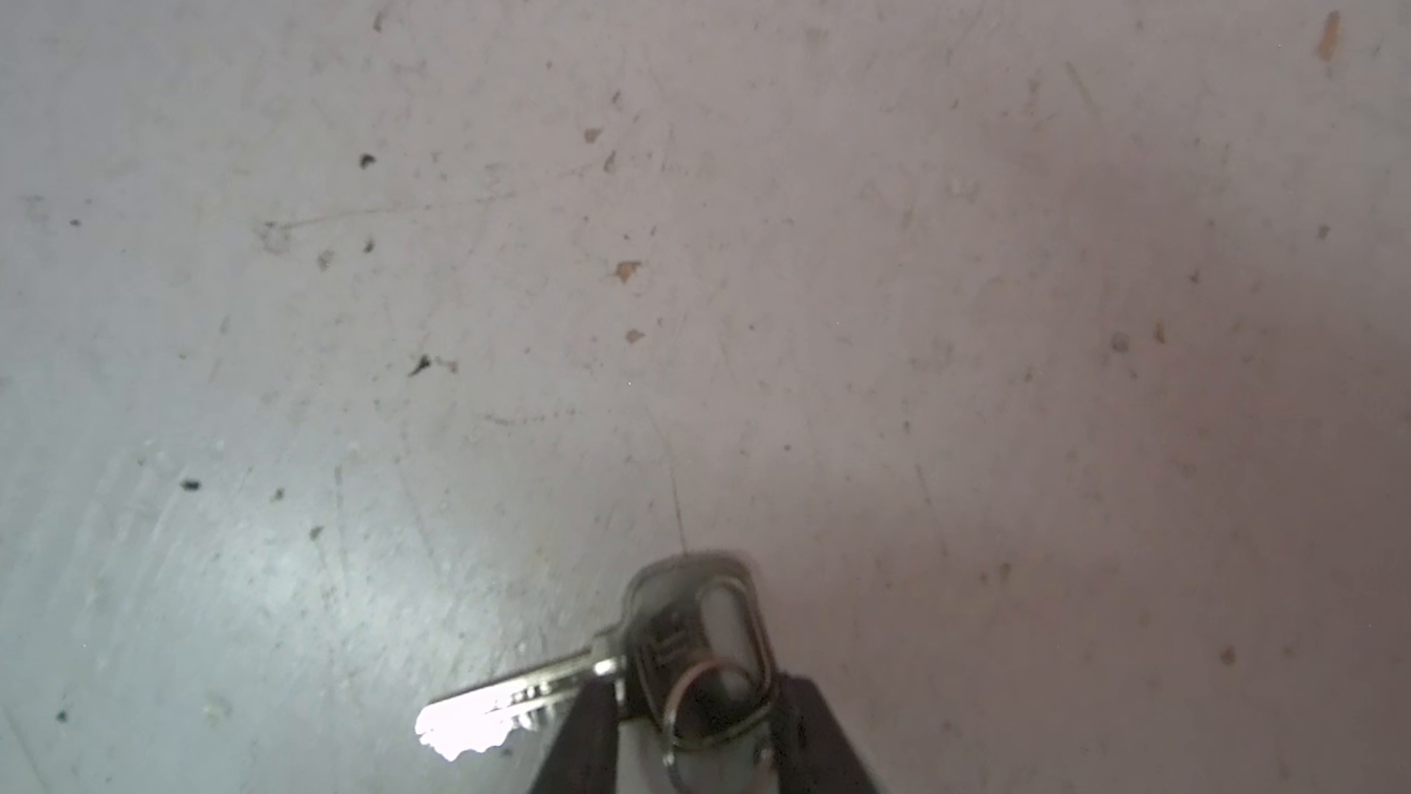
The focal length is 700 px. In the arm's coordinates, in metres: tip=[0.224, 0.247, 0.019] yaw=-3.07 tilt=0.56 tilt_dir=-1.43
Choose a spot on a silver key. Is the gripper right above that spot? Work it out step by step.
Silver key: pixel (661, 641)
Going straight down, the gripper lands at: (680, 698)
Error right in the image ~ -0.003 m
Error up in the image ~ 0.007 m
Image right, in the arm's axes = (cos(yaw), sin(yaw)) = (cos(-3.07), sin(-3.07)) = (-0.997, -0.072)
Image up, in the arm's axes = (-sin(yaw), cos(yaw)) = (0.072, -0.997)
Move = error right * image right + error up * image up = -0.003 * (-0.997, -0.072) + 0.007 * (0.072, -0.997) = (0.003, -0.007) m
Goal = tip + move = (0.224, 0.247) + (0.003, -0.007) = (0.227, 0.240) m
Distance to move = sqrt(0.003**2 + (-0.007)**2) = 0.008 m
Lined up (within 0.02 m)? 0.008 < 0.02, so yes
